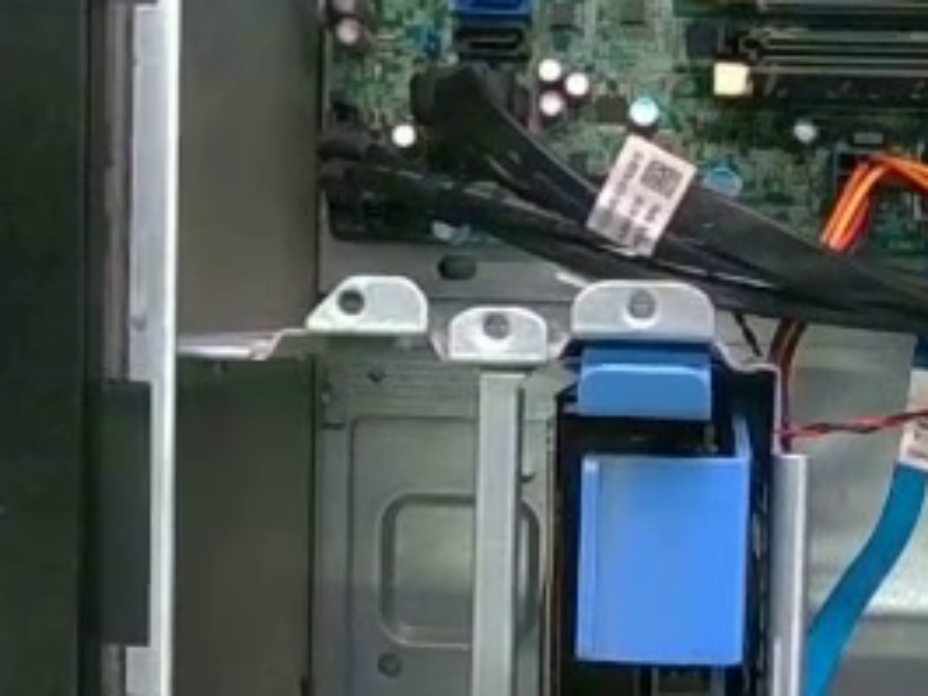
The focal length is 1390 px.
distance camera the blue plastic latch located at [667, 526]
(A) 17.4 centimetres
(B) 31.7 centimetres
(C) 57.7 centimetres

(A) 17.4 centimetres

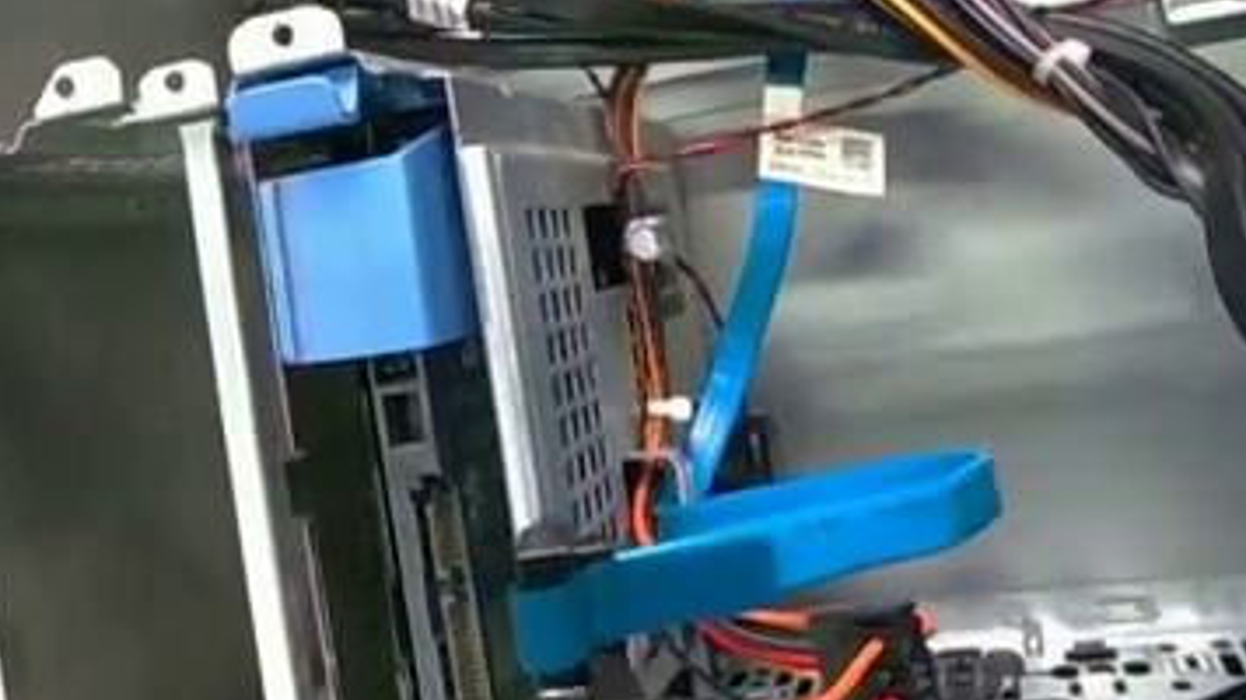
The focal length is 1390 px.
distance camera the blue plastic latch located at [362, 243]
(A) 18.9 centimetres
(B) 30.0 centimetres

(A) 18.9 centimetres

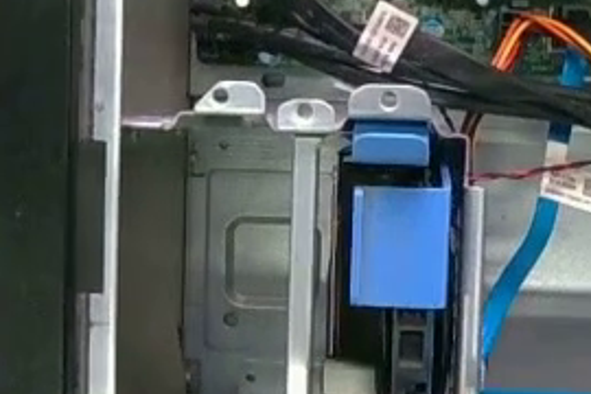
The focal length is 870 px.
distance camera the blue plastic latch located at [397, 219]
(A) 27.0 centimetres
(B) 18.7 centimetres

(B) 18.7 centimetres

